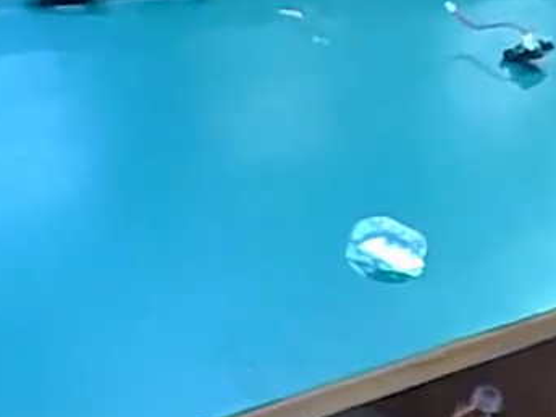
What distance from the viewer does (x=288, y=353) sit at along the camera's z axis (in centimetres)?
73.8

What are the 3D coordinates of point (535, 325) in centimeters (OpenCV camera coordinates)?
(9.9, 4.5, 37.3)

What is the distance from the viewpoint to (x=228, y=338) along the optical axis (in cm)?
71.8

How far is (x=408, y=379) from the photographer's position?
1.119 feet

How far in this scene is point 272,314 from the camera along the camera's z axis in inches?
28.22

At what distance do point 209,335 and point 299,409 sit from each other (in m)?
0.400

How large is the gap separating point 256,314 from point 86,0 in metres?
0.276

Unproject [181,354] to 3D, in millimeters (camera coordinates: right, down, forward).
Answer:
(-72, 109, 712)

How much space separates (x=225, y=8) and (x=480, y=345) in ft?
0.941

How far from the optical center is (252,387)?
0.742m

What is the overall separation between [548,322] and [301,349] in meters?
0.378

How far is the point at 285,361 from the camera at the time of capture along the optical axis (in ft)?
2.426

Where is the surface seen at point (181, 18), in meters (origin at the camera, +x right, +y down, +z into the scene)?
(-0.055, -0.109, 0.557)

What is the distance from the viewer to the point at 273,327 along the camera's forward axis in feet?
2.371

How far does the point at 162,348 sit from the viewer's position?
705mm

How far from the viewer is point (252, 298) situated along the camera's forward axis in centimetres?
70.3
